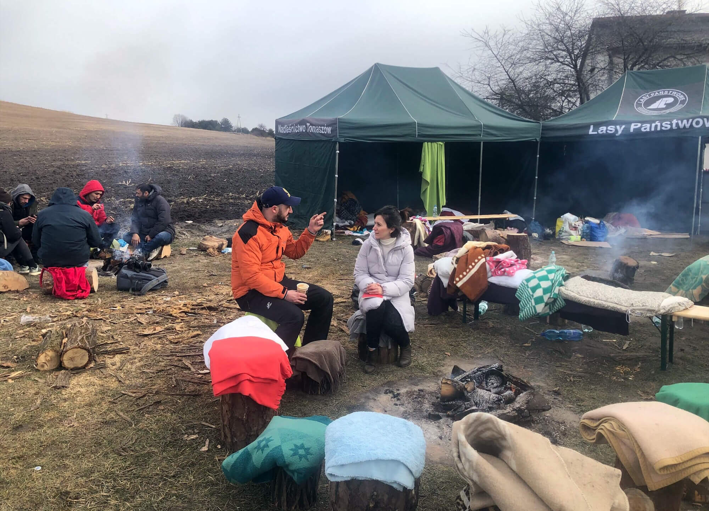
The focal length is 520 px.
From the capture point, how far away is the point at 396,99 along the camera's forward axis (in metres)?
11.8

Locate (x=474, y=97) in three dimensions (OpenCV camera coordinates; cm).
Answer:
(310, -408, 1339)

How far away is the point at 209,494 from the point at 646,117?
11.7 metres

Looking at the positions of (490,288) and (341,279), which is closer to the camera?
(490,288)

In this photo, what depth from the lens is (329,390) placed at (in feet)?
14.3

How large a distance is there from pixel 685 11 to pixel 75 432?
871 inches

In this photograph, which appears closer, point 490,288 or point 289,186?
point 490,288

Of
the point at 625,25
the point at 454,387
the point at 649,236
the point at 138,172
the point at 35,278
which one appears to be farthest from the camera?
the point at 138,172

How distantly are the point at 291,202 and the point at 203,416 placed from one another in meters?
1.92

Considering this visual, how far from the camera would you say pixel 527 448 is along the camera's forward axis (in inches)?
91.2

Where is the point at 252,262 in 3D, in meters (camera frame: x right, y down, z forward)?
(-0.87, 0.06, 4.43)

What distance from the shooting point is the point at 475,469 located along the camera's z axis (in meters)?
2.30

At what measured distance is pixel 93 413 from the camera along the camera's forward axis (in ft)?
13.3

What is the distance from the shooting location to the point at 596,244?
10891mm

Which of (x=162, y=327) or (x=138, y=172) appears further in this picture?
(x=138, y=172)

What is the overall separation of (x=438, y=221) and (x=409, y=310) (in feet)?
19.1

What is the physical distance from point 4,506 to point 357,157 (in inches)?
482

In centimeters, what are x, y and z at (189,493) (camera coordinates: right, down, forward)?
(-100, 143, 313)

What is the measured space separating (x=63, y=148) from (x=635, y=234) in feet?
94.7

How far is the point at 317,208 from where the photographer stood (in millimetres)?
11914

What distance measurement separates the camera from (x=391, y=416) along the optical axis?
2.90 m

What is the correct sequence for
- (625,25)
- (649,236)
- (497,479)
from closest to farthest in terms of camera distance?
(497,479) < (649,236) < (625,25)

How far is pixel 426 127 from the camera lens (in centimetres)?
1105
